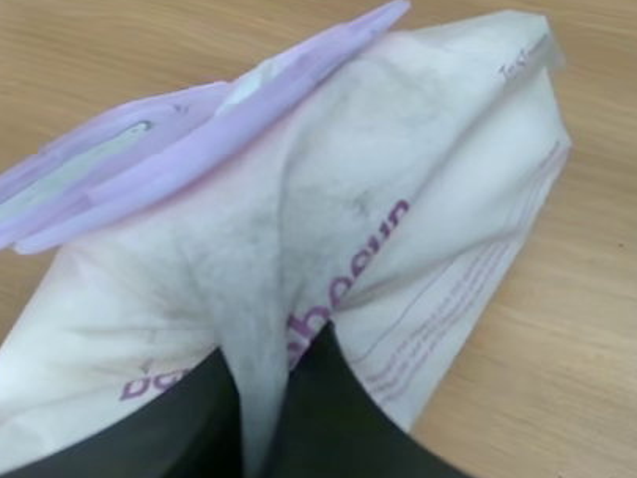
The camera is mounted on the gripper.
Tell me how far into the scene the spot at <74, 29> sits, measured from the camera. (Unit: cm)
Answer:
I'd say 34.7 centimeters.
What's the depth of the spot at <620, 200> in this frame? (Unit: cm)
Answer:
It's about 25.9 centimeters away.
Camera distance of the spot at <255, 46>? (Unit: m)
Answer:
Close to 0.327 meters.
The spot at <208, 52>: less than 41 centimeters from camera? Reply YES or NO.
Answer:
YES
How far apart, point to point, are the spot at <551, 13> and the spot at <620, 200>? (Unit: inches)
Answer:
Close to 4.7 inches.
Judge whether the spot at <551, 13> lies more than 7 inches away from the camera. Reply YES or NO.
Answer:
YES
